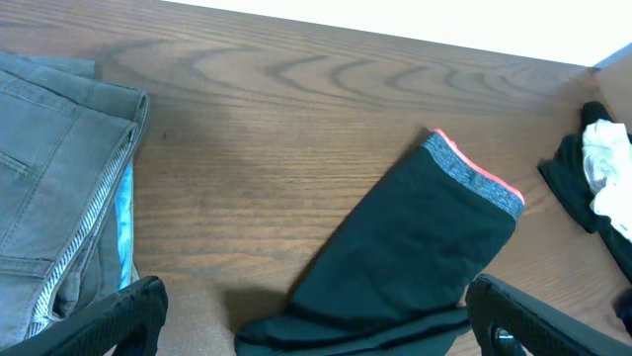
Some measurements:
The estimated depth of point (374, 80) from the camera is 20 in.
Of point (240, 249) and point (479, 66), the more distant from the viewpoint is point (479, 66).
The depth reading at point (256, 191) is 14 in.
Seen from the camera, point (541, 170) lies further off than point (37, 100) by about 13 in.
